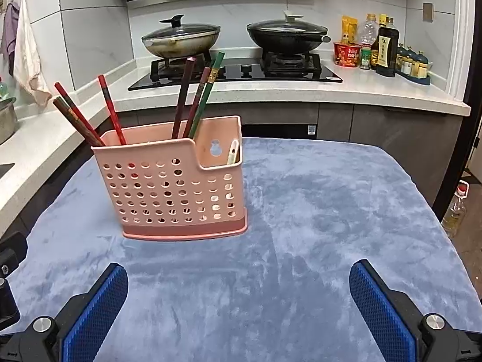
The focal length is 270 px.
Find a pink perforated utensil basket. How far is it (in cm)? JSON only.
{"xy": [170, 190], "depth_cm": 32.8}
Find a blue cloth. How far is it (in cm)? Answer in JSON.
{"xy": [239, 352], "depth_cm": 23.7}
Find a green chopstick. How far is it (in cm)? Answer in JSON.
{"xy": [212, 80], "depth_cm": 29.3}
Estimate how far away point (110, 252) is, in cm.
35.1
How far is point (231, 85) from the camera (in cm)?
83.5
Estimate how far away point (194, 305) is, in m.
0.285
